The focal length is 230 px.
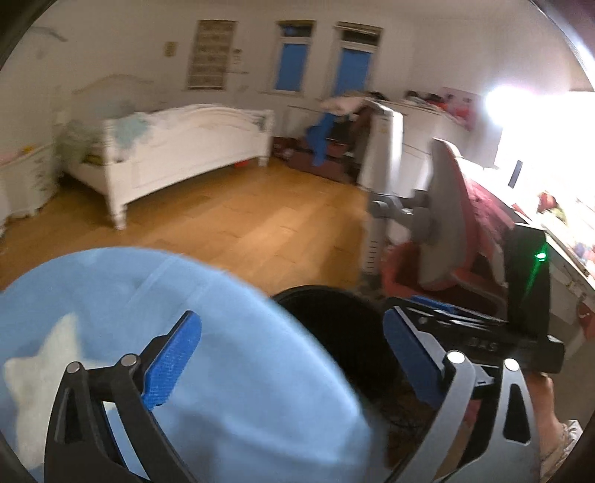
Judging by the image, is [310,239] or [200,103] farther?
[200,103]

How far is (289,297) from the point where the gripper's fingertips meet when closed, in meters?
0.304

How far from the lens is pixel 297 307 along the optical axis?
1.471 feet

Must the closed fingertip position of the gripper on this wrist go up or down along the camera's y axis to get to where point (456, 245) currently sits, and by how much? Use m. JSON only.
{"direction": "up", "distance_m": 0.041}

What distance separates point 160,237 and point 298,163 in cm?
195.4

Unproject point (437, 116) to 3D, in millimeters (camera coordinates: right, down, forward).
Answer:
(1205, -1086, 1378)

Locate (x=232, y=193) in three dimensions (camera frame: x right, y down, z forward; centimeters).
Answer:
(-48.6, -44.6, 181.5)

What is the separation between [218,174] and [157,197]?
2.421 feet

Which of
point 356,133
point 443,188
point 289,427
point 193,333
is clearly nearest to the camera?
point 193,333

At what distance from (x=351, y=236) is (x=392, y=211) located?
98.4cm

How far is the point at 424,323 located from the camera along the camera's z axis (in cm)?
13.7

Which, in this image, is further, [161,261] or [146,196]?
[146,196]

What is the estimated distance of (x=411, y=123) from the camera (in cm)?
165.2

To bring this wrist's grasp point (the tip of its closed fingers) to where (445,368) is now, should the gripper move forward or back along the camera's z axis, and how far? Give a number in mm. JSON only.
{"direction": "back", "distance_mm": 71}

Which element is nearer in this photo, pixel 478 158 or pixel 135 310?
pixel 135 310

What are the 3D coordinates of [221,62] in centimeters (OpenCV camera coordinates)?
(-117.8, -309.5, 273.7)

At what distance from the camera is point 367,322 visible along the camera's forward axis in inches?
17.05

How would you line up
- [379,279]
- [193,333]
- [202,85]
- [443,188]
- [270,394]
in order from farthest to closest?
[202,85]
[379,279]
[443,188]
[270,394]
[193,333]

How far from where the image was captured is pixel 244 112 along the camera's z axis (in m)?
1.867

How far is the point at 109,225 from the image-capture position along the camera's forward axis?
1.188 metres

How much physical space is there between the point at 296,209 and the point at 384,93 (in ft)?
7.125

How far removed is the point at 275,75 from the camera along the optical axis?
289.5cm

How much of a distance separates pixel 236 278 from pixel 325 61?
3.275 m

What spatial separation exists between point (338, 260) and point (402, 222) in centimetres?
75.6

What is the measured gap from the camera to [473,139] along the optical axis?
151.6 cm

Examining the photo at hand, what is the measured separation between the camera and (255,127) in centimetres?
217.5

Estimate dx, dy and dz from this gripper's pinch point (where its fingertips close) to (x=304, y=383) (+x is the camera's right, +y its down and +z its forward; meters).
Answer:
(0.012, 0.089, 0.051)
